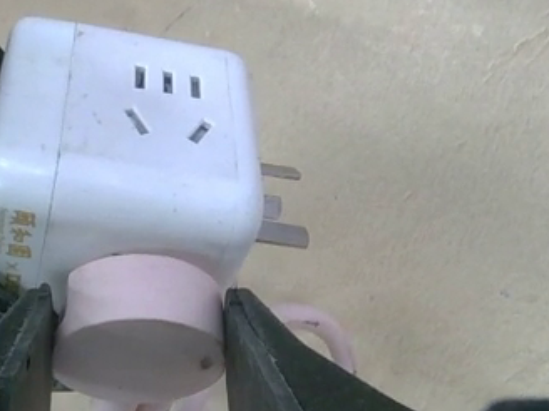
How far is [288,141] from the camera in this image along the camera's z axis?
0.937 ft

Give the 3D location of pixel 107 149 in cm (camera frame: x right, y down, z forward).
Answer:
(-3.3, -1.1, 14.1)

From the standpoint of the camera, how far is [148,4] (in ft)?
1.051

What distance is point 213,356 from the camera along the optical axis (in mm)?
139

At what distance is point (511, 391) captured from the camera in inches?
9.65

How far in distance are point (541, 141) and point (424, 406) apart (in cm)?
9.6

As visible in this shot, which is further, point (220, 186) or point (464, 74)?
point (464, 74)

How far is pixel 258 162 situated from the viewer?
15.5cm

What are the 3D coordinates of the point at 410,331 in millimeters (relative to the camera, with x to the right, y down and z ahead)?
(44, 42, 258)

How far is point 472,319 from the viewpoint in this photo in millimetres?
253

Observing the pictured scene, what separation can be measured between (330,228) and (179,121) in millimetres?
131

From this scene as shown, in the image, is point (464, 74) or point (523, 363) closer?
point (523, 363)

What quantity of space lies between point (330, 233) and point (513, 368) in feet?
0.240

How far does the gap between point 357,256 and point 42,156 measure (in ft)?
0.507

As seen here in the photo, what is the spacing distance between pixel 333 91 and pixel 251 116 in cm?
12.7

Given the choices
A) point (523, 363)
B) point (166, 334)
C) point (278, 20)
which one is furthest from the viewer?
point (278, 20)

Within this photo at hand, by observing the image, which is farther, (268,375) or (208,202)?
(208,202)

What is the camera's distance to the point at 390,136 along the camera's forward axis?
0.272 m

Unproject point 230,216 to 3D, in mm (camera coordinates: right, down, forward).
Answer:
(-9, 2, 143)

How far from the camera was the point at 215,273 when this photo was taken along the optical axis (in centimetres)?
14.9

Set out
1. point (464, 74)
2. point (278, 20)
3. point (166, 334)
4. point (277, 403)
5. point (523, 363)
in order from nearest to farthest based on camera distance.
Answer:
point (277, 403), point (166, 334), point (523, 363), point (464, 74), point (278, 20)

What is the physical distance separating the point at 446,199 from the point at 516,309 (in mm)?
42

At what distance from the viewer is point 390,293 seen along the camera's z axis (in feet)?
0.862
